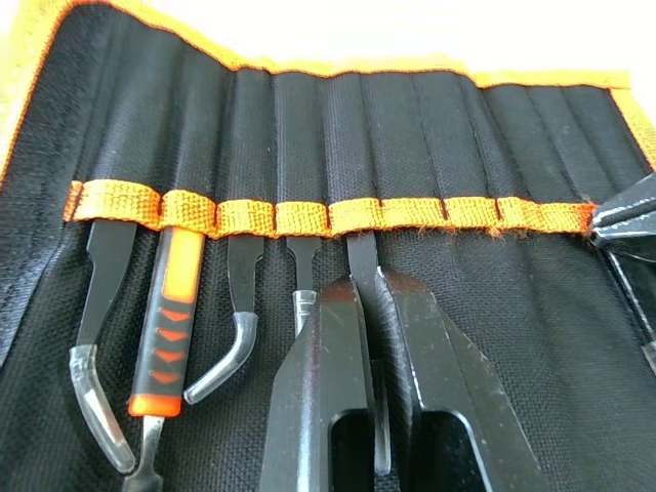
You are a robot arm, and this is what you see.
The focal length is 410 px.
Operator: So how far away from us is the slim black tweezer @ column 361, row 252 in this picture? Answer in a sentence.
Robot: The slim black tweezer @ column 361, row 252 sits 0.101 meters from the camera.
Operator: How far off is the spot at column 379, row 269 from the slim black tweezer @ column 361, row 252? Answer in a sentence.
Robot: The distance of the slim black tweezer @ column 361, row 252 from the spot at column 379, row 269 is about 0.009 meters.
Operator: Is the spot at column 379, row 269 nearer to the point the photo was taken from than the spot at column 207, row 76?
Robot: Yes.
Operator: What's the distance to the spot at column 492, row 257 from the camera position? Answer in a sentence.
Robot: The estimated depth of the spot at column 492, row 257 from the camera is 0.109 meters.
Operator: Give me the range from the camera to the spot at column 382, row 82. Answer in a sentence.
Robot: Relative to the camera, the spot at column 382, row 82 sits at a depth of 0.141 meters.
Operator: From this vantage point, how far off is the spot at column 631, row 392? Answer in a sentence.
Robot: The distance between the lens and the spot at column 631, row 392 is 0.099 meters.
